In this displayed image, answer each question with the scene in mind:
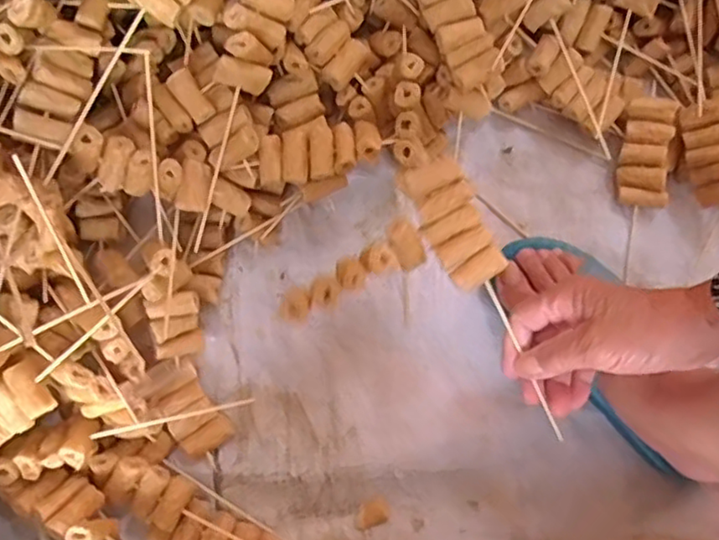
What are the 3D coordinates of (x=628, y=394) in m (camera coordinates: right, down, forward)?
(0.195, 0.090, 0.461)

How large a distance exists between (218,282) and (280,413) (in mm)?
117

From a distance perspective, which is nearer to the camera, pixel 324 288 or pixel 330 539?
pixel 324 288

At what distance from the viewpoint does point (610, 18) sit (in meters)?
0.555

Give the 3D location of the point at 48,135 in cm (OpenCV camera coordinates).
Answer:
(-21.2, -9.2, 43.5)

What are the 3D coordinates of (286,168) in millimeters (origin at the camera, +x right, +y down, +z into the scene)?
(-56, -77, 489)

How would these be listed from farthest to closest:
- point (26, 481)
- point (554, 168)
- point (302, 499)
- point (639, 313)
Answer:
point (554, 168) → point (302, 499) → point (26, 481) → point (639, 313)

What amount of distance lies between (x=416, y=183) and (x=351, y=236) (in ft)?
0.483

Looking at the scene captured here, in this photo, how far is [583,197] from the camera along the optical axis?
0.561 meters

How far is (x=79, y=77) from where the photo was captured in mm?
456

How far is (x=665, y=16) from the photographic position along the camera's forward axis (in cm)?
55.9

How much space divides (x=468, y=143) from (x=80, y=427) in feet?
1.268

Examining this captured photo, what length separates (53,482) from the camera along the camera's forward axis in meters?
0.463

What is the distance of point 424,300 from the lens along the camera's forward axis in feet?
1.747

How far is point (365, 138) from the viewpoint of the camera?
0.477m

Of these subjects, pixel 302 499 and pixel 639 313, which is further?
pixel 302 499

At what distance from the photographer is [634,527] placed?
484mm

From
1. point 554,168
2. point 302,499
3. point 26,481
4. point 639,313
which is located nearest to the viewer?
point 639,313

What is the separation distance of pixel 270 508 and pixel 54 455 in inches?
6.50

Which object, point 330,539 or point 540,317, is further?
point 330,539

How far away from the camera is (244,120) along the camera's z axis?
0.476 meters

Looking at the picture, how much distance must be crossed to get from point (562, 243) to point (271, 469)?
303 mm

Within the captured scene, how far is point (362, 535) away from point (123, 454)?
0.193m
